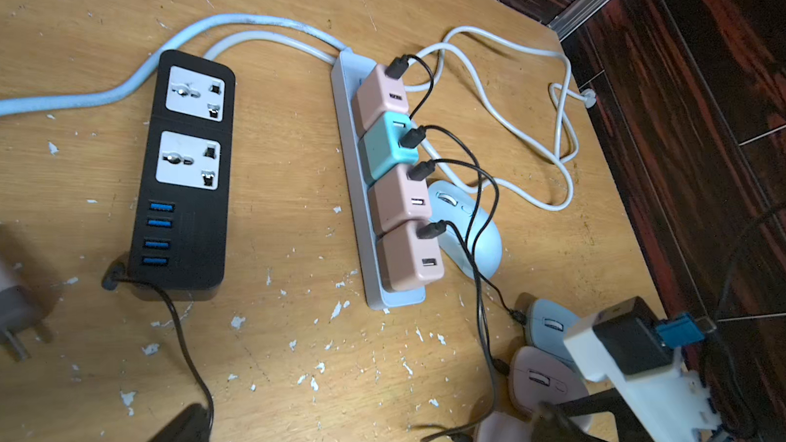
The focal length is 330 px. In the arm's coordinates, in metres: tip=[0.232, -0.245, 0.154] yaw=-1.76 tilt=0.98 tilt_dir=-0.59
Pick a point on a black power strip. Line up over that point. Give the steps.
Black power strip: pixel (179, 236)
Spot straight below the gripper: (248, 398)
Error right in the image ≈ -0.058 m
Error up in the image ≈ 0.083 m
Image right, in the arm's axes = (cos(yaw), sin(yaw)) = (cos(-1.76), sin(-1.76)) = (-0.188, -0.982)
Image up, in the arm's axes = (-sin(yaw), cos(yaw)) = (0.982, -0.188)
Move = error right * image right + error up * image up = -0.058 * (-0.188, -0.982) + 0.083 * (0.982, -0.188) = (0.092, 0.041) m
Target = tip + move = (0.232, -0.245) + (0.092, 0.041) = (0.324, -0.204) m
Length of the move = sqrt(0.092^2 + 0.041^2) = 0.101 m
Lined up before moving (within 0.02 m)? 0.101 >= 0.02, so no
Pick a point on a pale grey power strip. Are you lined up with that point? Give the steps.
Pale grey power strip: pixel (352, 69)
Spot straight below the gripper: (248, 398)
Error right in the image ≈ 0.055 m
Error up in the image ≈ 0.262 m
Image right, in the arm's axes = (cos(yaw), sin(yaw)) = (cos(-1.76), sin(-1.76)) = (-0.188, -0.982)
Image up, in the arm's axes = (-sin(yaw), cos(yaw)) = (0.982, -0.188)
Move = error right * image right + error up * image up = 0.055 * (-0.188, -0.982) + 0.262 * (0.982, -0.188) = (0.247, -0.103) m
Target = tip + move = (0.232, -0.245) + (0.247, -0.103) = (0.479, -0.348) m
Length of the move = sqrt(0.247^2 + (-0.103)^2) = 0.268 m
Lined up (within 0.02 m)? 0.268 >= 0.02, so no
